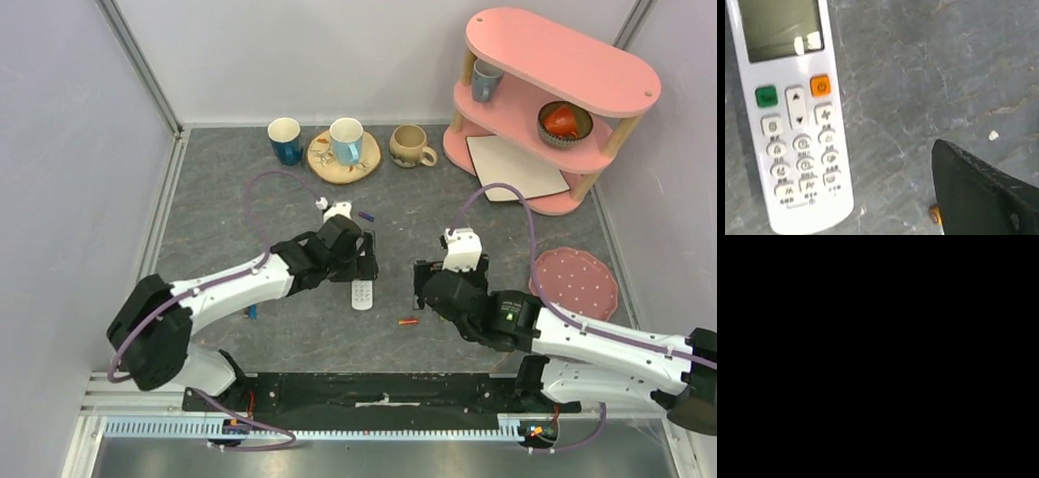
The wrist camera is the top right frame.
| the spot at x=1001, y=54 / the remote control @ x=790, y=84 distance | 0.141 m |
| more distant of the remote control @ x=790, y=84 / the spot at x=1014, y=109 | The spot at x=1014, y=109 |
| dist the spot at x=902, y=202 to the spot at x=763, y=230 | 0.087 m |
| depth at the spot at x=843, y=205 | 0.222 m |
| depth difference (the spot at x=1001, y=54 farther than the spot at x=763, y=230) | 0.041 m |
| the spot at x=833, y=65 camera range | 0.199 m |
